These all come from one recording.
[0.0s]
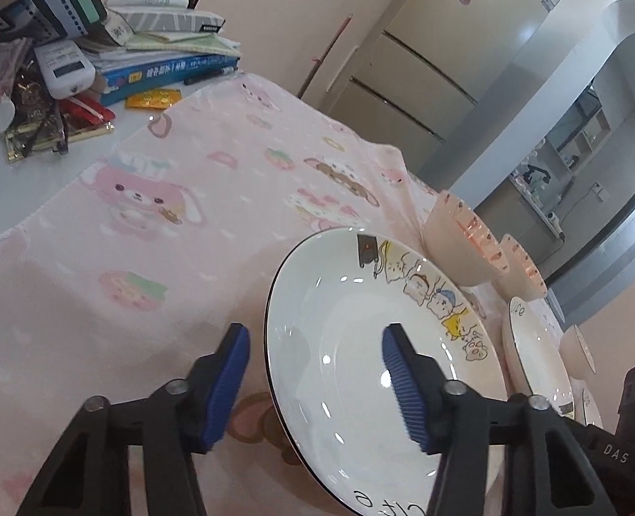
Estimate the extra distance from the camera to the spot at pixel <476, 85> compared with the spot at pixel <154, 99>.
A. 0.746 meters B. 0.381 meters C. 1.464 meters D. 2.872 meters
A
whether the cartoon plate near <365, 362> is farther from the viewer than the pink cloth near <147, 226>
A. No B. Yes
B
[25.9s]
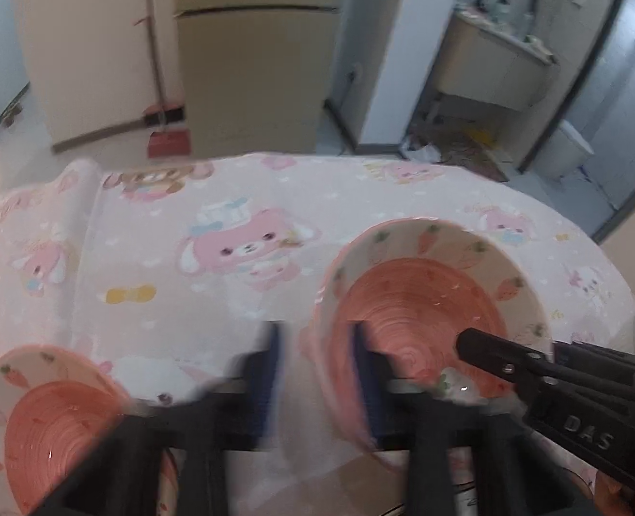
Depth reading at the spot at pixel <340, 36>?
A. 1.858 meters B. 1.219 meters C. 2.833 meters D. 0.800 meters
B
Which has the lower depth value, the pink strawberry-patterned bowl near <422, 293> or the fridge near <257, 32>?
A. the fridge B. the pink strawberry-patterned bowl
B
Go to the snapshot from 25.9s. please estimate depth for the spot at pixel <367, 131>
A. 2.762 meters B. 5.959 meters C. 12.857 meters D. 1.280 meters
D
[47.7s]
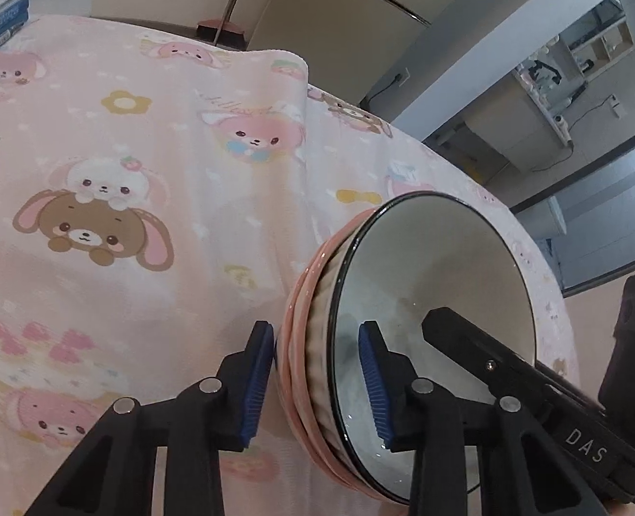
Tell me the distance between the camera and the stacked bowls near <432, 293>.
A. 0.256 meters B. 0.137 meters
B
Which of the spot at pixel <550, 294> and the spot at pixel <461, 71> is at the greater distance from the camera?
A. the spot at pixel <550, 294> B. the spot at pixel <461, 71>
B
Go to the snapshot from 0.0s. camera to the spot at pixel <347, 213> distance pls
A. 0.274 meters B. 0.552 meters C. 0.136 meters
A
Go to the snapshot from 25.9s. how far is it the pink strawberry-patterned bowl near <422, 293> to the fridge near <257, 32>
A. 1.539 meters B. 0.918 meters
B
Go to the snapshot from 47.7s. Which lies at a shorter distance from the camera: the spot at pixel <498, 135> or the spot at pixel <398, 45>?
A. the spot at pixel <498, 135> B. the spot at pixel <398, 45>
B
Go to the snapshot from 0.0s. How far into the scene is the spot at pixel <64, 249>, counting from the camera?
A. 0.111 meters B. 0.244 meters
A
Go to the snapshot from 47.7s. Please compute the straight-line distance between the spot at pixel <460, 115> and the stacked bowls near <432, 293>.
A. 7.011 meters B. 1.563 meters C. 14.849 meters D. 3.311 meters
B
